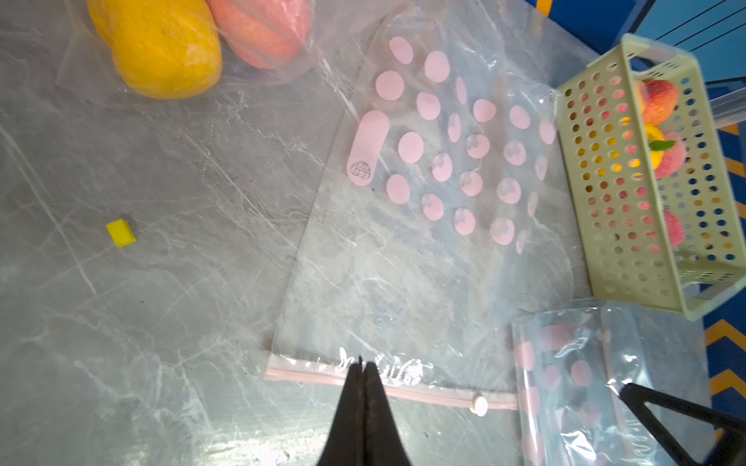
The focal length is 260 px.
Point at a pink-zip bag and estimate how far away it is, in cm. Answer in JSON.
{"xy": [439, 245], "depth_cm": 25.7}
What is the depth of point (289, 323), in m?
0.196
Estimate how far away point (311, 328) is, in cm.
20.2
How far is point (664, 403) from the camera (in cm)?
20.6
